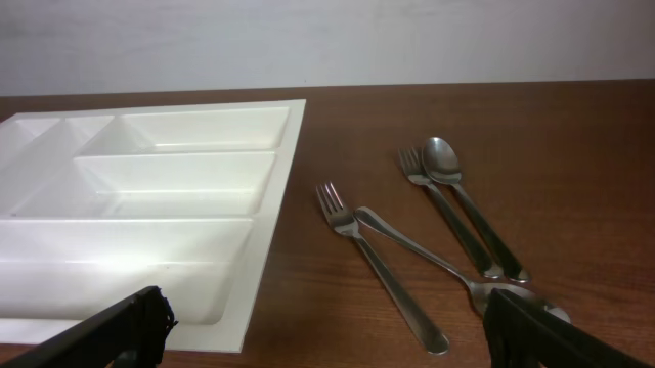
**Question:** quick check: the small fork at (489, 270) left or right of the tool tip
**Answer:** Right

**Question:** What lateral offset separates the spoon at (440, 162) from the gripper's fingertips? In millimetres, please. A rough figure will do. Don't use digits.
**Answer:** One hundred thirty-nine millimetres to the right

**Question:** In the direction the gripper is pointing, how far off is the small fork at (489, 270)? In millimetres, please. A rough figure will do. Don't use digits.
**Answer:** One hundred sixty millimetres

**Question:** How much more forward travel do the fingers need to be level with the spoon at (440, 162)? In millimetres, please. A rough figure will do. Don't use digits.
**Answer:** Three hundred eight millimetres

